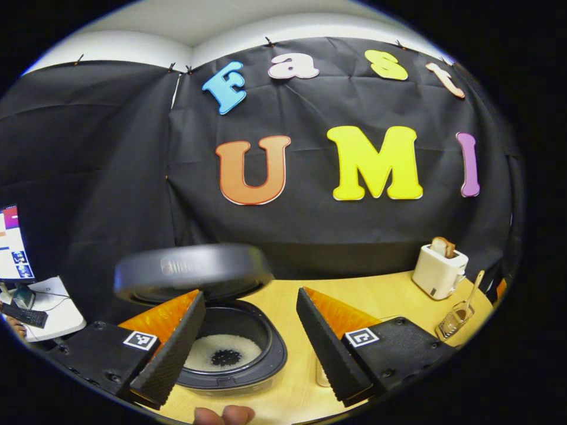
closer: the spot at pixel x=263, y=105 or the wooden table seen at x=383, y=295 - The wooden table seen at x=383, y=295
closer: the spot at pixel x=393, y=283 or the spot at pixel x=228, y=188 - The spot at pixel x=393, y=283
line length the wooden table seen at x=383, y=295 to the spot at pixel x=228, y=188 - 0.734 meters
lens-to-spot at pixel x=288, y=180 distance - 0.671 meters
